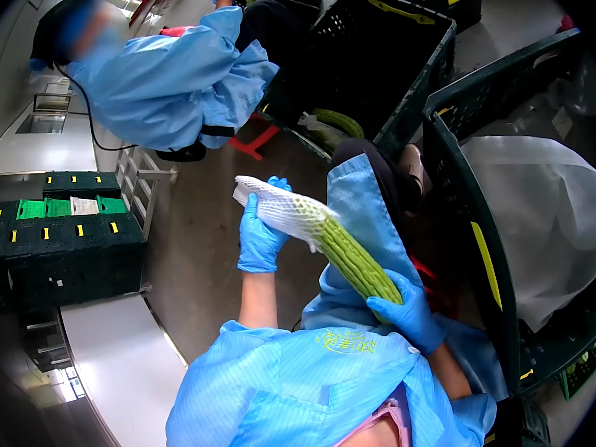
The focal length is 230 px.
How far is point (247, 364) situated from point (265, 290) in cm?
20.1

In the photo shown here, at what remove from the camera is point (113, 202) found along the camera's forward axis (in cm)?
171.5

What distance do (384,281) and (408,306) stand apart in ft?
0.178

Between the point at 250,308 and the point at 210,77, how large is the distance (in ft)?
1.860

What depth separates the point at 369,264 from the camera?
0.335 meters

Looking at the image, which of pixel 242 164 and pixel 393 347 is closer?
pixel 393 347

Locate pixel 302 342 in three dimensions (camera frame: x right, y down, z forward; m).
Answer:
(0.006, 0.138, 0.245)

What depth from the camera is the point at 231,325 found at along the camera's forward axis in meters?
0.388

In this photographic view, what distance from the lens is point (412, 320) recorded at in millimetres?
291

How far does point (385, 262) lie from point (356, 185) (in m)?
0.133

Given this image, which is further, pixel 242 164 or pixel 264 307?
pixel 242 164

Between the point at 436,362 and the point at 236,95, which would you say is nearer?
the point at 436,362

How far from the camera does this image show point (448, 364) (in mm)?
271

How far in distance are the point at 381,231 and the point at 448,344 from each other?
23.4 centimetres

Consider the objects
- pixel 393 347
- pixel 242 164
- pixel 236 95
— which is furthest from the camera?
pixel 242 164

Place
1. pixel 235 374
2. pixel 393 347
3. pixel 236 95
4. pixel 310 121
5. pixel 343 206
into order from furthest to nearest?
pixel 310 121
pixel 236 95
pixel 343 206
pixel 393 347
pixel 235 374

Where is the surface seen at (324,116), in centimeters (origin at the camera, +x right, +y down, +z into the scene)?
(10.3, -39.8, 80.2)

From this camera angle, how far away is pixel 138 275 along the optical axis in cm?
162.7

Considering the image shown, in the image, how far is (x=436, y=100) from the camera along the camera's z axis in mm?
182

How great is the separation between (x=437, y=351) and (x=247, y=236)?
38.5 cm

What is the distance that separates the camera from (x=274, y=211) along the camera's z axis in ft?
1.338

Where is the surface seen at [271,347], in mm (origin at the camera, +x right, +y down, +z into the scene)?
(-27, 130, 220)

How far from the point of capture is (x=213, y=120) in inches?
23.45
